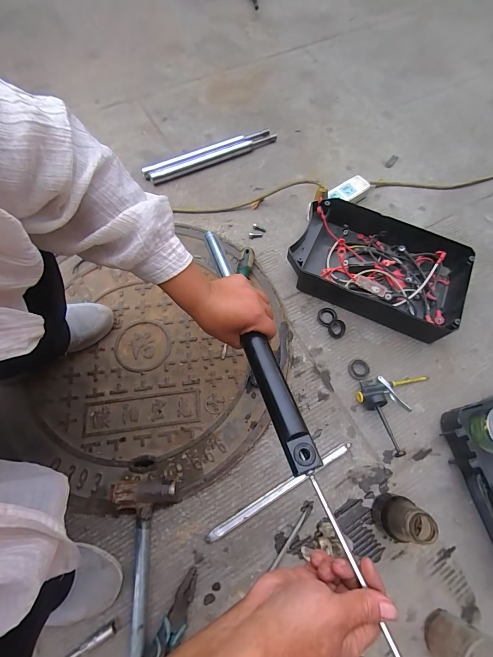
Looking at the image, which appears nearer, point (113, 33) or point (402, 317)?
point (402, 317)

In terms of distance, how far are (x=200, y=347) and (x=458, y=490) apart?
55.2cm

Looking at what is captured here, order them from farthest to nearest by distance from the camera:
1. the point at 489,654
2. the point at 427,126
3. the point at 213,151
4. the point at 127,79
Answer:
the point at 127,79 → the point at 427,126 → the point at 213,151 → the point at 489,654

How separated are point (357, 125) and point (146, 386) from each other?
0.941m

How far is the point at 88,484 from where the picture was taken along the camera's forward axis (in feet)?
1.783

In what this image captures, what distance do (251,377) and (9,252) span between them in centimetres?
43.7

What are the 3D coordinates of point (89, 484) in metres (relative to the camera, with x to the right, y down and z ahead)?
(-0.272, 0.275, 0.543)

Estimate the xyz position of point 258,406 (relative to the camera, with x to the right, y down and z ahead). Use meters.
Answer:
(0.025, 0.154, 0.590)

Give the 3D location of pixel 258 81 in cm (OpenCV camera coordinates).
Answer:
(4.4, -80.9, 101.6)

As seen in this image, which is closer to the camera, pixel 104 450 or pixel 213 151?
pixel 104 450

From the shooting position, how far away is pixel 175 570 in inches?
19.37

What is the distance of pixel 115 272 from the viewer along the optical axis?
706 millimetres

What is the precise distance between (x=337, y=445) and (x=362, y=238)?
482 millimetres

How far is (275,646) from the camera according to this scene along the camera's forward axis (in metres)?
0.223

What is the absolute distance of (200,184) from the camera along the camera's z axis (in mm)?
815

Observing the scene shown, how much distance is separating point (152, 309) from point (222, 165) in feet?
1.488

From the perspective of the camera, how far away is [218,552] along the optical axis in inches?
19.65

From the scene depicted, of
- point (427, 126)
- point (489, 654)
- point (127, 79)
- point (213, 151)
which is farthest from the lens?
point (127, 79)

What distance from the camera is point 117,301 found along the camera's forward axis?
68.3 cm

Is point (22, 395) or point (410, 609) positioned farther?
point (22, 395)

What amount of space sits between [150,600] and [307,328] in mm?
533

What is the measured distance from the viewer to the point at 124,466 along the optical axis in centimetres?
55.5

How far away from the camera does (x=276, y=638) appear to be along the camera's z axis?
225 millimetres
